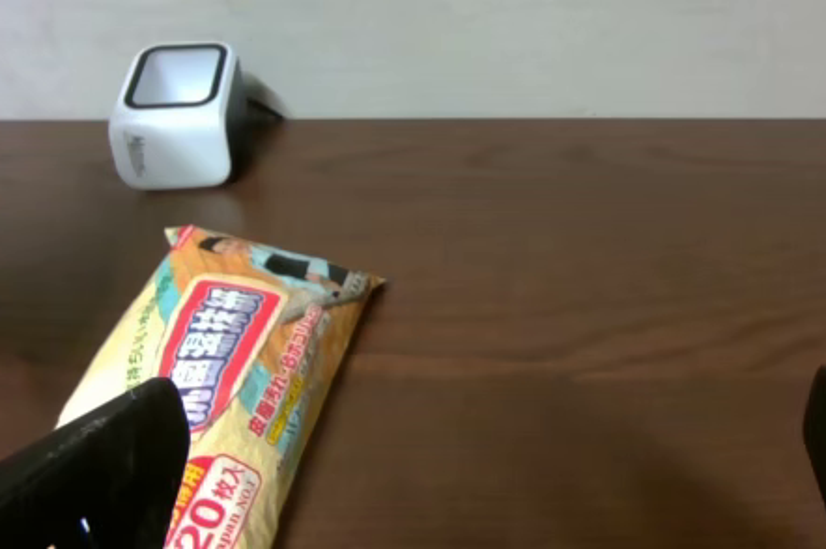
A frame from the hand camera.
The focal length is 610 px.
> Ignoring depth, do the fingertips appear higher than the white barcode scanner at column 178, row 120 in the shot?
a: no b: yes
a
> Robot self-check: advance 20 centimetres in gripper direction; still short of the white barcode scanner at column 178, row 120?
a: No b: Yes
b
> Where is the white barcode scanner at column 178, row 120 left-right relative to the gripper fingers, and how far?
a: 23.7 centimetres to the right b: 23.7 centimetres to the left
b
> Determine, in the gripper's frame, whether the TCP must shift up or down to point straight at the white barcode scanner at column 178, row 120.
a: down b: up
a
